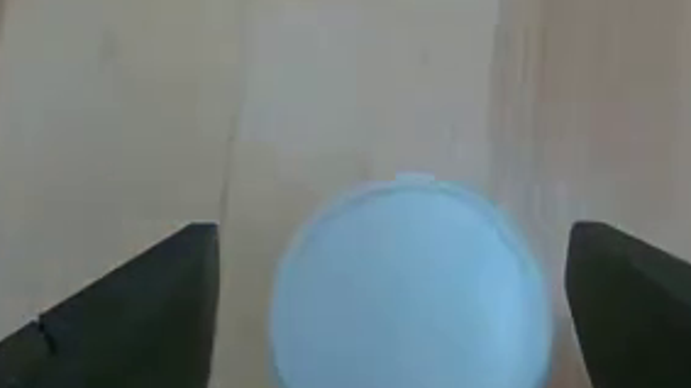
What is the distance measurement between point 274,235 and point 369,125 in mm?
26

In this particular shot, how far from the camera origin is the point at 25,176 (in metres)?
0.137

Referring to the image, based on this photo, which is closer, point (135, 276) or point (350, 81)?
point (135, 276)

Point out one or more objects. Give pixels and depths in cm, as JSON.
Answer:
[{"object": "pill bottle", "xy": [413, 330], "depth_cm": 7.9}]

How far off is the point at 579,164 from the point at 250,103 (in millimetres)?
60

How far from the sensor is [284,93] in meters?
0.141

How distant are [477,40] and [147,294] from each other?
0.281 ft

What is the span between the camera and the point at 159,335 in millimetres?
80

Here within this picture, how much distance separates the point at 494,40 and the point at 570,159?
0.025 metres

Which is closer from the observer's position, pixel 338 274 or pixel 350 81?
pixel 338 274

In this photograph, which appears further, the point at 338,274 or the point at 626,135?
the point at 626,135

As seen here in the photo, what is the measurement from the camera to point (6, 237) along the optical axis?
13.5cm

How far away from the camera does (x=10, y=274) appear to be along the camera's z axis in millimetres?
135

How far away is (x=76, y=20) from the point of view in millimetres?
141

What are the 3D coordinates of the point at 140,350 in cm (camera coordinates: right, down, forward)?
(-1.9, 1.4, 7.5)

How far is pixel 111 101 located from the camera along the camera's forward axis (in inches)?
5.48

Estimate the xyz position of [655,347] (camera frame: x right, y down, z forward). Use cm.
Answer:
(3.2, 1.6, 8.5)

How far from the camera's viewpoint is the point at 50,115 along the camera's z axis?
13.8 cm
